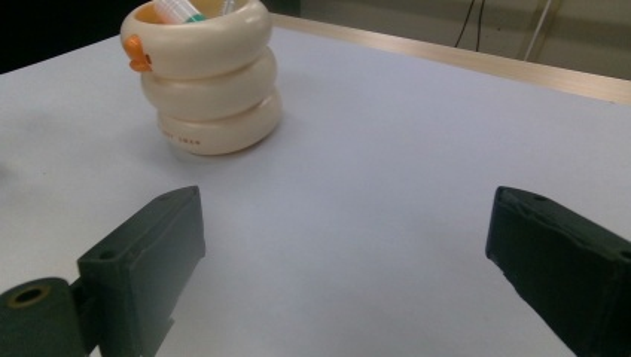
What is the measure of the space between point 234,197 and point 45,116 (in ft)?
0.788

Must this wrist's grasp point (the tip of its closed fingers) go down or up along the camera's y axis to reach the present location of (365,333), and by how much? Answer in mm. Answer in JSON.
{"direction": "down", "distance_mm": 67}

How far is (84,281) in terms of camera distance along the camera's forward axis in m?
0.060

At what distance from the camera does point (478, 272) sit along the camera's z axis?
17.1cm

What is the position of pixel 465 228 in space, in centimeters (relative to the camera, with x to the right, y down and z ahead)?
(9.0, 3.0, 19.3)

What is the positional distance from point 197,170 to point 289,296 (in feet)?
0.416

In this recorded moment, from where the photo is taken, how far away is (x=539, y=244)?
0.247 ft

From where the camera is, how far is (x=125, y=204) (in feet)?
0.730

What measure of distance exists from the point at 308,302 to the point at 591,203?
0.612 feet

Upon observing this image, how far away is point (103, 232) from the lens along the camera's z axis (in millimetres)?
205

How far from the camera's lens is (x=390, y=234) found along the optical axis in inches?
7.59

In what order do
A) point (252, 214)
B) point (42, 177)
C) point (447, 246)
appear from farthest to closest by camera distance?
point (42, 177)
point (252, 214)
point (447, 246)

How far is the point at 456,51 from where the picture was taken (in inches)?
16.66

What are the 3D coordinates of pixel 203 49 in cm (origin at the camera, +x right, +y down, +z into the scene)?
(-6.8, -7.7, 19.4)

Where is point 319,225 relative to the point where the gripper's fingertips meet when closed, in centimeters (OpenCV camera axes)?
(-0.6, 2.3, 8.8)

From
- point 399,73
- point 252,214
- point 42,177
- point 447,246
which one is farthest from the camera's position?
point 399,73

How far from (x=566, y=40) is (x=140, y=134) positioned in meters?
1.456

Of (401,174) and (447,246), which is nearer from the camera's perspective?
(447,246)

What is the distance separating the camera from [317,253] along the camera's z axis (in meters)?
0.186

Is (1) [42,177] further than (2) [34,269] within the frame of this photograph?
Yes

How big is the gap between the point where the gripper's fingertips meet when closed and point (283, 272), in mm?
84

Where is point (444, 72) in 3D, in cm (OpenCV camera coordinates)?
(13.4, -11.0, 33.5)

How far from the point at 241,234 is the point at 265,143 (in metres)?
0.090

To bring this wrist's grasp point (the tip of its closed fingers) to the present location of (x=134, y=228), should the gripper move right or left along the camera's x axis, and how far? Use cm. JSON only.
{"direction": "left", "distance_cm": 4.9}

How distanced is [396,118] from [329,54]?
0.494 feet

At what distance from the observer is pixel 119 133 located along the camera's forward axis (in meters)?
0.286

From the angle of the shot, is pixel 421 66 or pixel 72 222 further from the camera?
pixel 421 66
